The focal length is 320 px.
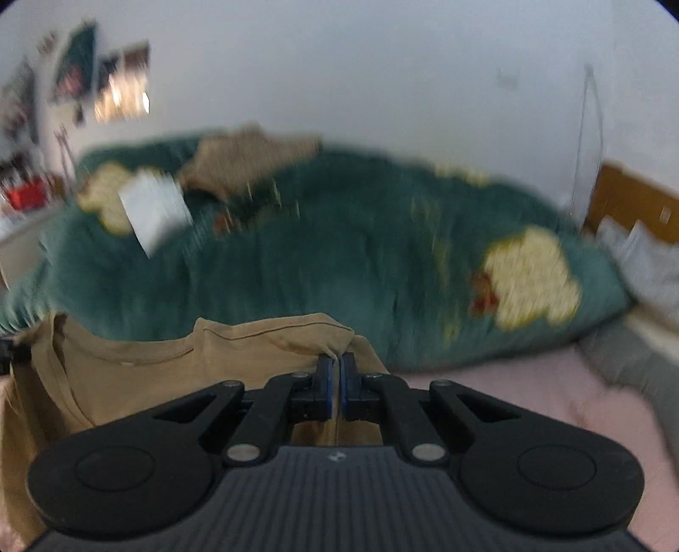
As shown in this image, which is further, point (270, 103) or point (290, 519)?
point (270, 103)

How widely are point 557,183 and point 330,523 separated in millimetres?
1007

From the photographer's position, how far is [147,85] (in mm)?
646

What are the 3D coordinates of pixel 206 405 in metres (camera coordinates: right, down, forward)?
(-0.038, 0.031, 0.077)

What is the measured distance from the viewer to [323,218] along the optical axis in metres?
0.49

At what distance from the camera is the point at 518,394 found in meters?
0.52

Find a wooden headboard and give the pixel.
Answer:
(628, 199)

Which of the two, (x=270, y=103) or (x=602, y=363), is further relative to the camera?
(x=270, y=103)

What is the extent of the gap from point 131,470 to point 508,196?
78.8 cm

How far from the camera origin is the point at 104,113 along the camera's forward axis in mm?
689

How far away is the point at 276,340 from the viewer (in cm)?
14.8

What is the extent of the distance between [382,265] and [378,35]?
0.57m

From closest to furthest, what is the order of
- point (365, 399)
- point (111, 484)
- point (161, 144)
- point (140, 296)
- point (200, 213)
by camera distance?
point (111, 484)
point (365, 399)
point (140, 296)
point (200, 213)
point (161, 144)

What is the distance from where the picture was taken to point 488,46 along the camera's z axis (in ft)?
1.80

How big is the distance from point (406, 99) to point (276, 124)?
1.081 feet

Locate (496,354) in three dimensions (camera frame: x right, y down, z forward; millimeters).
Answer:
(267, 108, 497)

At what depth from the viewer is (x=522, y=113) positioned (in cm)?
63.9

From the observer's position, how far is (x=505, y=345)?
48.0 centimetres
